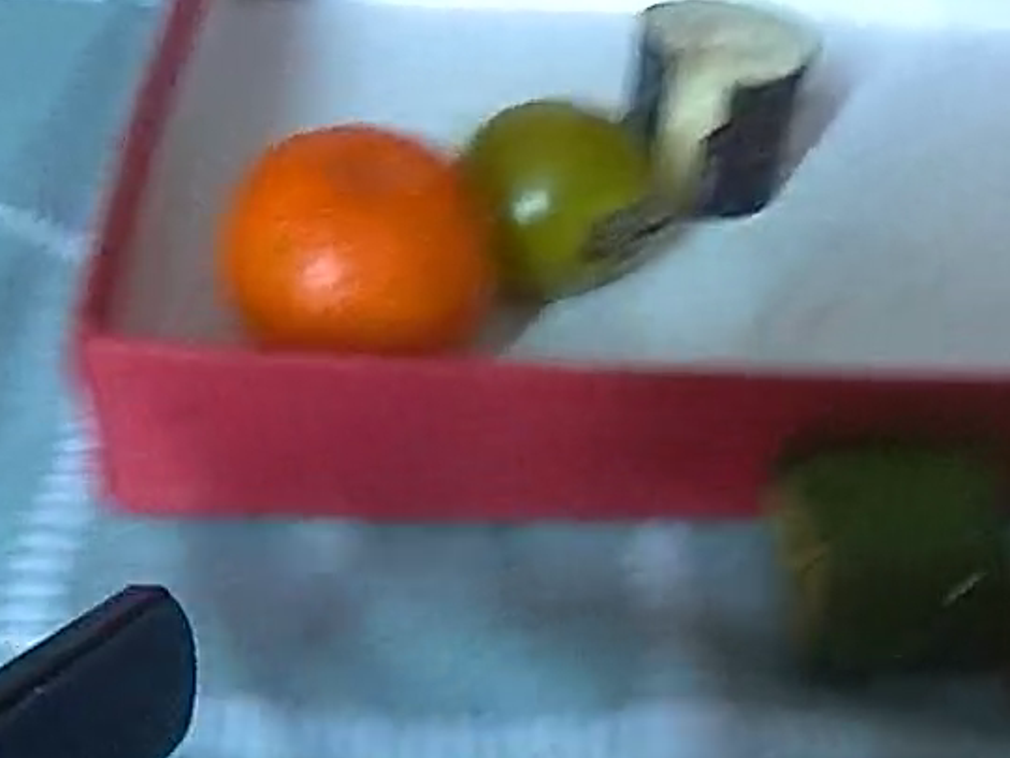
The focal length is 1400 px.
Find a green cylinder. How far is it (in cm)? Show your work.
Pixel: (894, 562)
Opposite edges: (891, 441), (909, 673)
Span in the image = sqrt((909 - 891)**2 + (673 - 441)**2) = 233 px
Physical span ~ 3.1 cm
Depth = focal length * physical span / span in the image = 1400 * 3.1 / 233 = 18.6 cm
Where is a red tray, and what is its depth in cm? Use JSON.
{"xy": [880, 425], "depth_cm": 19.6}
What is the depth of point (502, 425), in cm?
18.8
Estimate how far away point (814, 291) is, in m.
0.26
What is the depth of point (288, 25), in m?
0.32
